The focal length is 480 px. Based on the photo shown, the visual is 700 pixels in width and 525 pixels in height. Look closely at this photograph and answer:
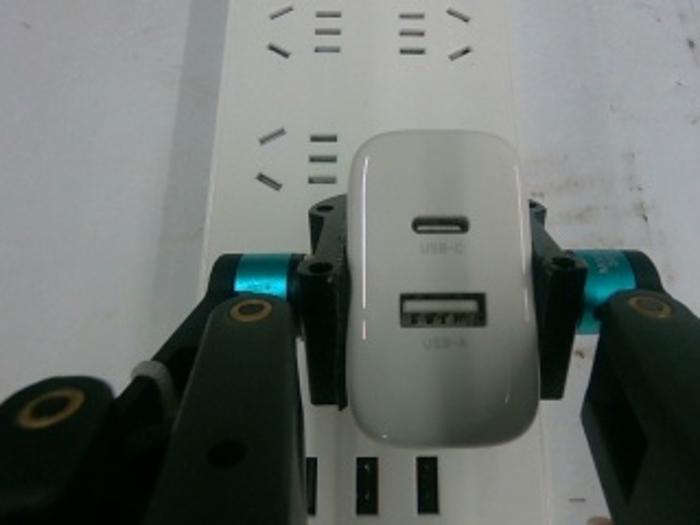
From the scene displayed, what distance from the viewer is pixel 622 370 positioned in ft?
0.220

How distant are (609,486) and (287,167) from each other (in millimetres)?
103

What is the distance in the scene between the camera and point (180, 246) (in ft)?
0.517

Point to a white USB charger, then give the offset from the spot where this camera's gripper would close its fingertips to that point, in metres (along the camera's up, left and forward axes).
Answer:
[440,287], offset (0.004, 0.000, -0.024)

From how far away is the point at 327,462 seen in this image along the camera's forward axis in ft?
0.360

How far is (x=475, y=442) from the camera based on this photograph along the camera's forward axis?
0.084 metres

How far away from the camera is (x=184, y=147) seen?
167mm

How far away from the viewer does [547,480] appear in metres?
0.106

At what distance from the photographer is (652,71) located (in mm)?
167

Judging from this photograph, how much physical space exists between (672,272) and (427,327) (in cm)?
11.0

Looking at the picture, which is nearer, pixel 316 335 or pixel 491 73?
pixel 316 335

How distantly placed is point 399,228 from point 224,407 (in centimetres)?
4.7

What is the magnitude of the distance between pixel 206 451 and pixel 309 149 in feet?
0.310

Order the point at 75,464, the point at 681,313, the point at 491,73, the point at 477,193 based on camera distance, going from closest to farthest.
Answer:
the point at 75,464 → the point at 681,313 → the point at 477,193 → the point at 491,73

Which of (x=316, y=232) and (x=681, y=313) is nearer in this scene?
(x=681, y=313)

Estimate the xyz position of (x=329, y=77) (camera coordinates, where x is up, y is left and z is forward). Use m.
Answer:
(0.053, 0.006, 0.138)

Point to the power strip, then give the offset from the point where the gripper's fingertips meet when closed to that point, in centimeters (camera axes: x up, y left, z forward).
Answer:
[368,90], offset (5.8, 1.2, 2.5)

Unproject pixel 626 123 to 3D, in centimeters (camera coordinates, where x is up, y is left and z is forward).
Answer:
(5.0, -9.9, 16.2)

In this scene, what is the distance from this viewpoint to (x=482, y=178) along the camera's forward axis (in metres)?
0.093
